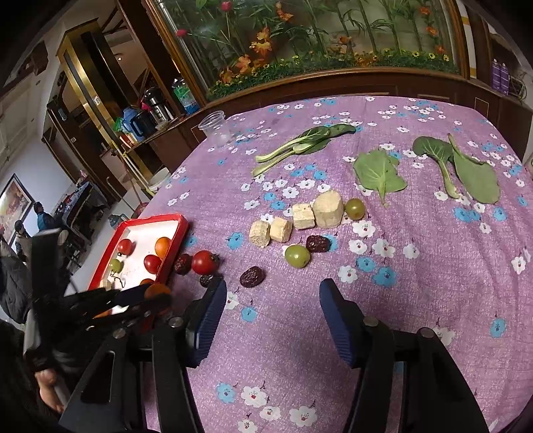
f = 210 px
The physical width of the grape near <296, 255> comes out to 2.8 centimetres.
The bok choy stalk near <301, 138> lies at a distance from the date near <252, 275> of about 27.9 centimetres.
